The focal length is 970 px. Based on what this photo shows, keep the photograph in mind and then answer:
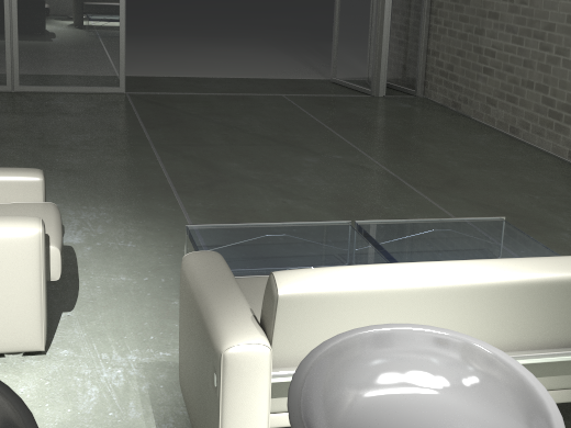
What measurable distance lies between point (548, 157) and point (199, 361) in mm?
5538

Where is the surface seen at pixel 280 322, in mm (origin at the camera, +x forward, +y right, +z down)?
(2687, -13, 297)

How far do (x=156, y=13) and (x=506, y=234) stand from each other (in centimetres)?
1624

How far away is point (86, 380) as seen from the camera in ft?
11.9

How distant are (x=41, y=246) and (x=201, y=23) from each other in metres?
15.1

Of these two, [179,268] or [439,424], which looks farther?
[179,268]

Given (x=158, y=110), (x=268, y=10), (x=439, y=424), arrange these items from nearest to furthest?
(x=439, y=424) → (x=158, y=110) → (x=268, y=10)

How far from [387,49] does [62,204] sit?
5483 millimetres

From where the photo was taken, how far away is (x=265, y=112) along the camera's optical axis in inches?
366

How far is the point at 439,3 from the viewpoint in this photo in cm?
1023

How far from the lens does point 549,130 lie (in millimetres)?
8001

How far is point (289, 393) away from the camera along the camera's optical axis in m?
1.58

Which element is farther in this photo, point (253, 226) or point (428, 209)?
point (428, 209)

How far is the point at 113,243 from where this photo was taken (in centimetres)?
520

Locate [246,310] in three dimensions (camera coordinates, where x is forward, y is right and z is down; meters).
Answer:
(2.87, -0.11, 0.28)

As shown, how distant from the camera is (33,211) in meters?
4.21

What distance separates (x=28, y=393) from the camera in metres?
3.50

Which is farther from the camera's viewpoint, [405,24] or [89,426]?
[405,24]

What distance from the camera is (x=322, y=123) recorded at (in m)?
8.85

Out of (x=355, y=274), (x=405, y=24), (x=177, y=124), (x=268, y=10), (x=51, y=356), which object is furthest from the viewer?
(x=268, y=10)

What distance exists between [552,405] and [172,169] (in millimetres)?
5433

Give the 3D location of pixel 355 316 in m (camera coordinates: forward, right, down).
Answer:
(2.74, 0.20, 0.29)

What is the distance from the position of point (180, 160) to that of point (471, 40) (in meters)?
3.73
